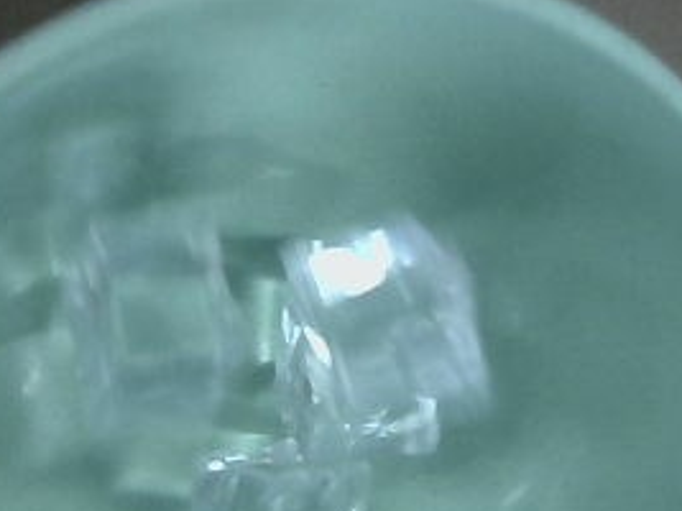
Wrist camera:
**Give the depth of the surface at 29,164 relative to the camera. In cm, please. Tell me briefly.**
I'd say 17.2cm.

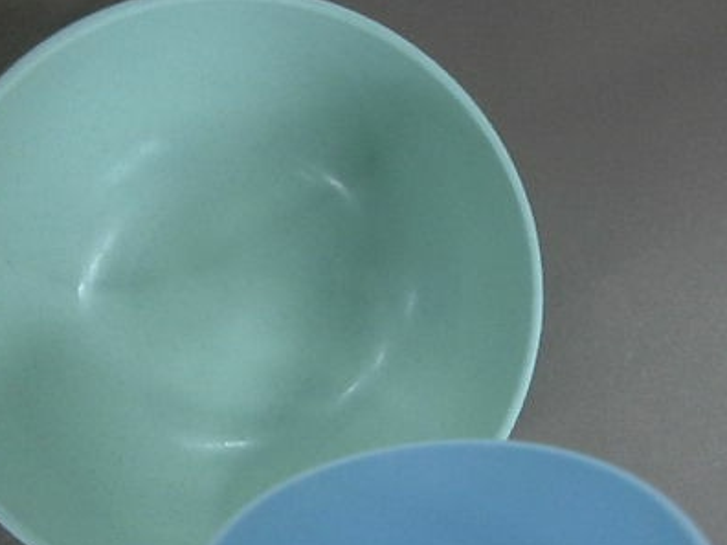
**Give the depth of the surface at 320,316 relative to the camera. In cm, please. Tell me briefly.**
I'd say 24.0cm.

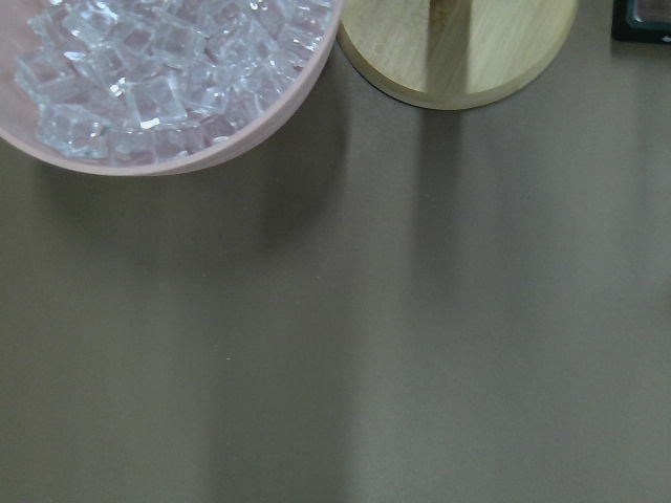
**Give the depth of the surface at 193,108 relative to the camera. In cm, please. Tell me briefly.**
I'd say 25.0cm.

